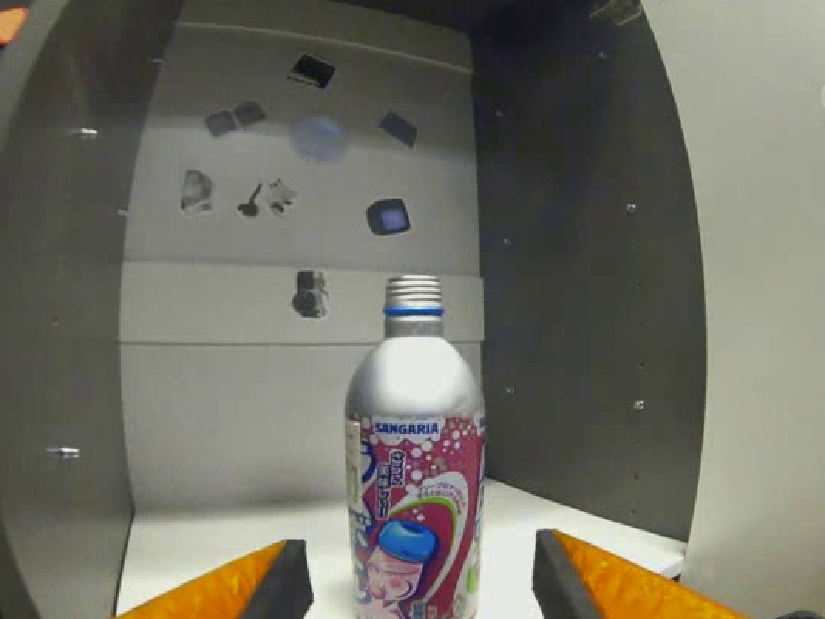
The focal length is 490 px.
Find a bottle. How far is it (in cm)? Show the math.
Location: (413, 408)
Edge pixels: (348, 459), (482, 459)
Span in pixels = 482 - 348 = 134 px
Actual span ~ 5.8 cm
Distance from the camera = focal length * actual span / span in pixels = 490 * 5.8 / 134 = 21.2 cm
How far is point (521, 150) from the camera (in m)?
0.45
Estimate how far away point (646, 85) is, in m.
0.30
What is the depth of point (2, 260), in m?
0.11
